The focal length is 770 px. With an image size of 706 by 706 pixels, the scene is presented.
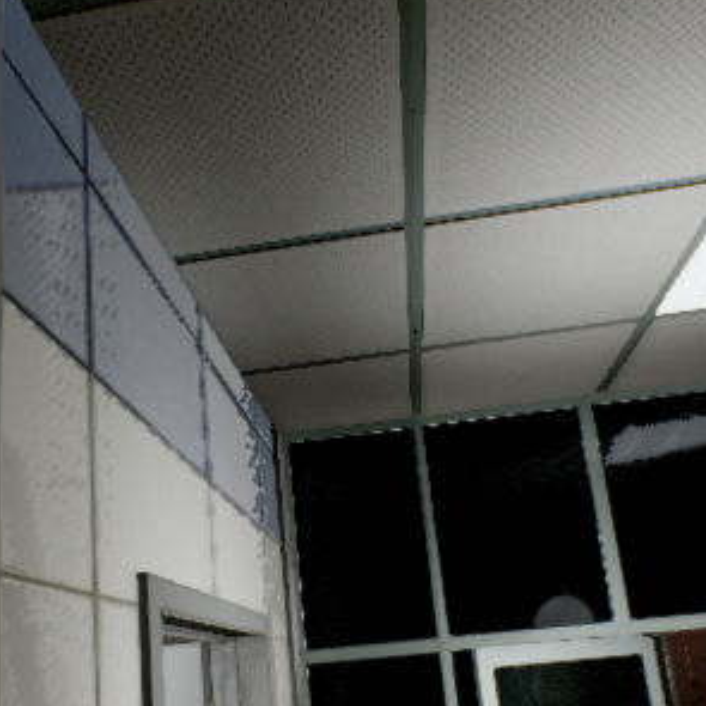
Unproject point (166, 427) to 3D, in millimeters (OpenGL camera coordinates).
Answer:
(-553, -226, -2221)

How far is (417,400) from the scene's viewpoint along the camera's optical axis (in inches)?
164

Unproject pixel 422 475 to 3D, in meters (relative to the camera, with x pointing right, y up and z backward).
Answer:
(0.38, -0.70, -4.22)

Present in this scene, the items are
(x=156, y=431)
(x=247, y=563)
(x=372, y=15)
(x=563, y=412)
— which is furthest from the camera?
(x=563, y=412)

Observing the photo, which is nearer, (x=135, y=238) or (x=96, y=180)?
(x=96, y=180)

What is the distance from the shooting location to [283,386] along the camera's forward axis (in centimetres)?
373

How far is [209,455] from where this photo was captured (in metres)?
2.69

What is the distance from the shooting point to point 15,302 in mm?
1411

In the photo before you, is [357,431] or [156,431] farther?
[357,431]

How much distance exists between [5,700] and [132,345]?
43.1 inches

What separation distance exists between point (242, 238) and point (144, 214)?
1.07 ft

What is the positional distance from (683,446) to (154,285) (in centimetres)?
309

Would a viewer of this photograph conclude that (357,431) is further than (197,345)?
Yes

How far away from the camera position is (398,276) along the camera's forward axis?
9.49 ft

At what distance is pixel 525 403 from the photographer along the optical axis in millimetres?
4341

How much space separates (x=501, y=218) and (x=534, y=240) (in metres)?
0.21

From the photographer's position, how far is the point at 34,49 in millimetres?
1738

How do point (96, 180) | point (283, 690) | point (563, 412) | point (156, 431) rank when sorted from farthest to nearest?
point (563, 412) > point (283, 690) > point (156, 431) > point (96, 180)

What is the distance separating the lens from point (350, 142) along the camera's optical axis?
2209mm

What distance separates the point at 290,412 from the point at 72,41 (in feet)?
8.22

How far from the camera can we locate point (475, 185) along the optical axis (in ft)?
8.05

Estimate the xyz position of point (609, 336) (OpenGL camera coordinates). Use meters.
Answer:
(1.15, 0.04, -3.61)

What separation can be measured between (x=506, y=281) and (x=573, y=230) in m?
0.35
